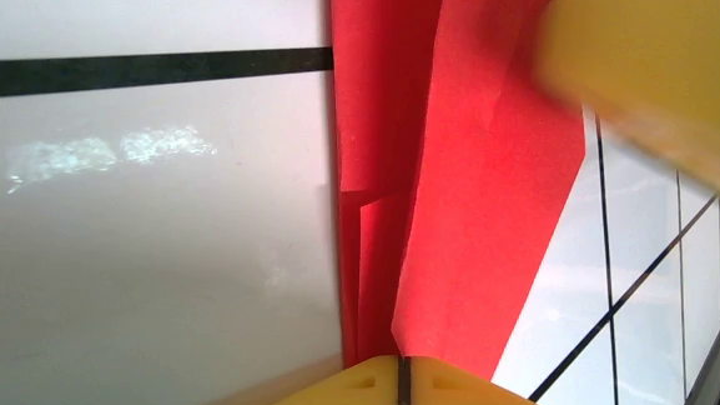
in-plane offset from the gripper axis to the layered red paper at [474, 124]: Right 16 mm / up 39 mm.
fingertip plane to the layered red paper at [474, 124]: 37 mm.
